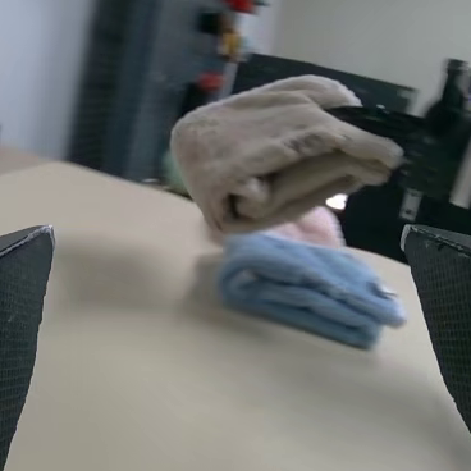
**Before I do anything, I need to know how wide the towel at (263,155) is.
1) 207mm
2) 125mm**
2) 125mm

